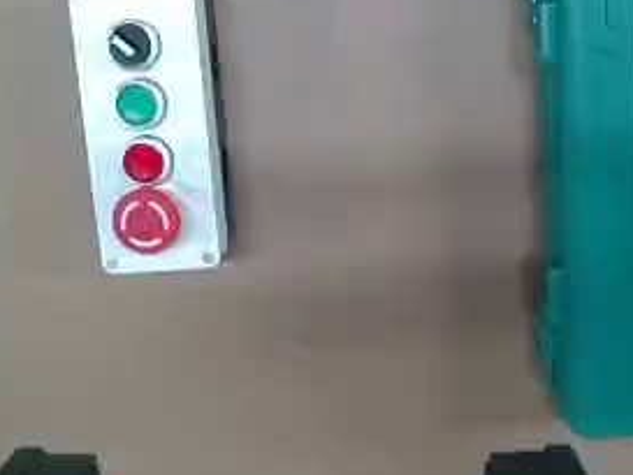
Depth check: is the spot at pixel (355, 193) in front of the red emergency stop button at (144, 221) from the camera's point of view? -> no
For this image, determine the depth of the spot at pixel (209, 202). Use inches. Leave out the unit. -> 20.8
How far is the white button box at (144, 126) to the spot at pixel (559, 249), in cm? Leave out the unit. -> 25.3
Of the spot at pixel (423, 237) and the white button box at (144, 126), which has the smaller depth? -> white button box at (144, 126)
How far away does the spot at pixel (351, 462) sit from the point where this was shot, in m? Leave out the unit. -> 0.642
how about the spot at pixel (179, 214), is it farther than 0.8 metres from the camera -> no
